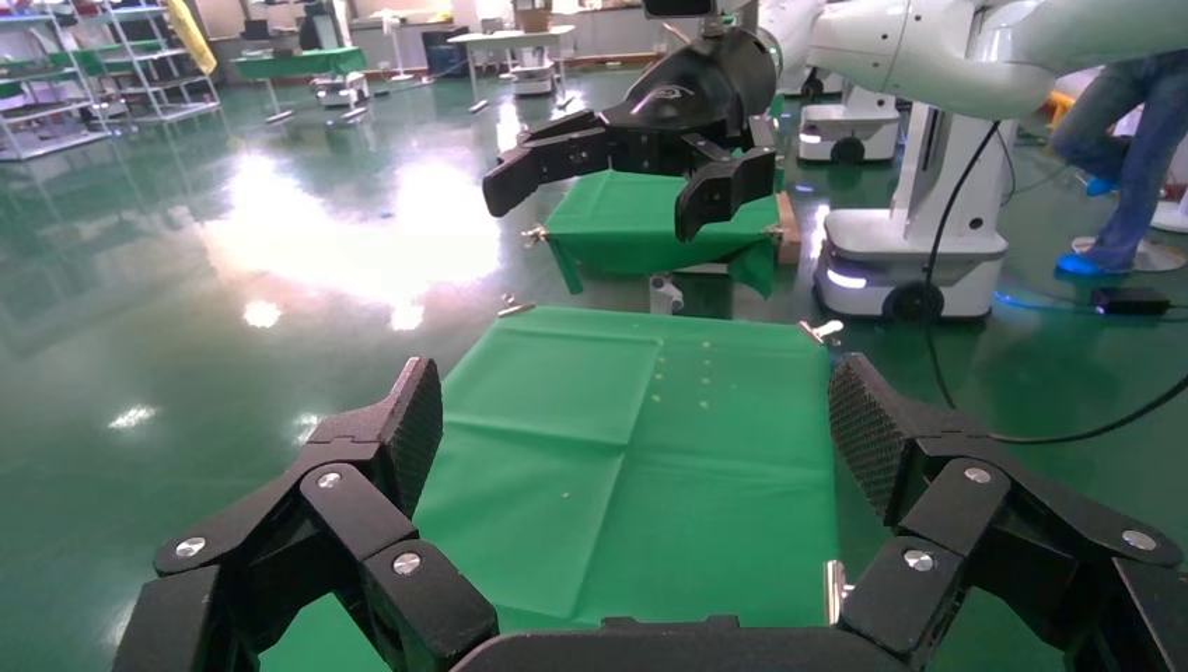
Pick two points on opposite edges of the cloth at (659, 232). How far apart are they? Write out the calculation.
True size: about 49.8 cm
Opposite edges: (548, 231), (766, 234)
Size in the image = sqrt((766 - 548)^2 + (234 - 231)^2) = 218 px
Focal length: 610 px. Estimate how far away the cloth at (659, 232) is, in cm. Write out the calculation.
Depth = focal length * true size / size in the image = 610 * 49.8 / 218 = 139.3 cm
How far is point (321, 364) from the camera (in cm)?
205.4
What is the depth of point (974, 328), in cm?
195.4
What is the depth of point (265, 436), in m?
1.765
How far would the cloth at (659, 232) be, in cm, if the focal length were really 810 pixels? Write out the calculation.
Depth = focal length * true size / size in the image = 810 * 49.8 / 218 = 185.0 cm
